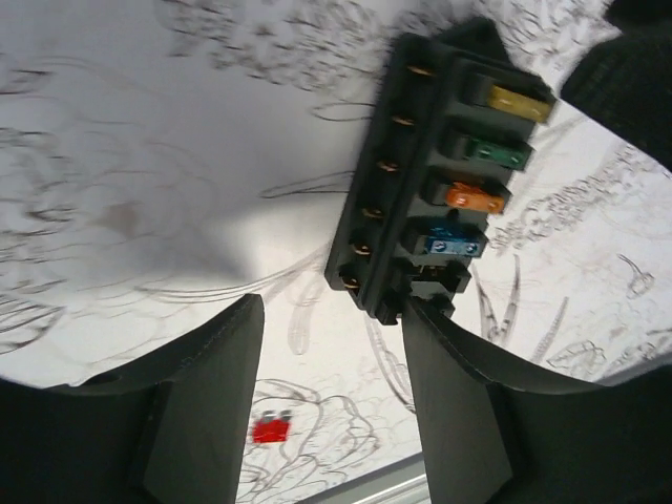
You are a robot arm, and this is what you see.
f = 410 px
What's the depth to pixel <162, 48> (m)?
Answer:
0.109m
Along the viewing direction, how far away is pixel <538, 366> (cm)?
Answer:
8.3cm
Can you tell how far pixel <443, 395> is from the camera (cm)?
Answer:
9.3cm
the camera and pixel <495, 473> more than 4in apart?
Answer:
No
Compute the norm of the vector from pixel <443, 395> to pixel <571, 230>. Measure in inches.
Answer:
6.0in
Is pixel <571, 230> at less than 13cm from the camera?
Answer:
No
